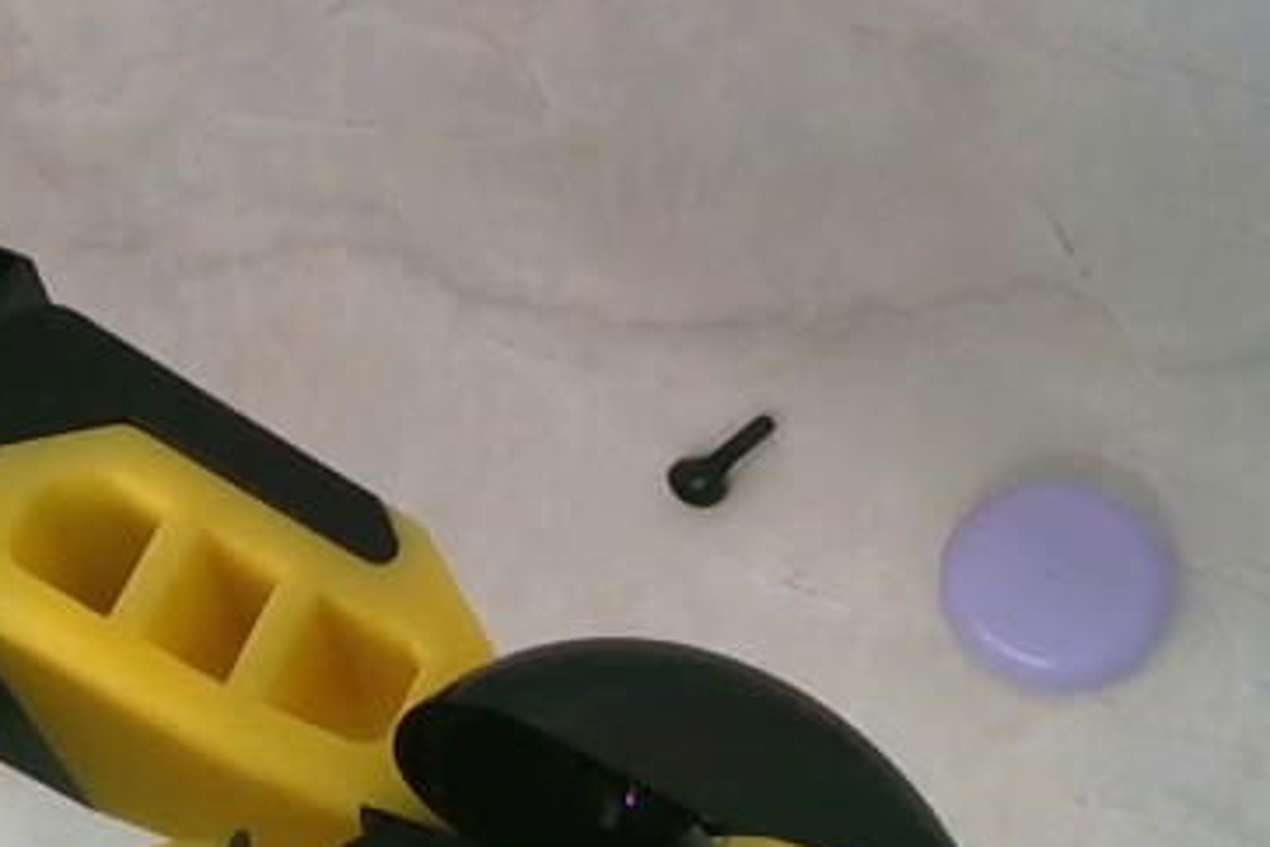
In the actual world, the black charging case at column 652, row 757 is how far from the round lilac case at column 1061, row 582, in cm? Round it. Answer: It's about 25 centimetres.
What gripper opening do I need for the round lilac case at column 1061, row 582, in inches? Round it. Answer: Approximately 2 inches.
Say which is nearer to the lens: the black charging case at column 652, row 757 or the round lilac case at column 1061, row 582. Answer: The black charging case is closest.
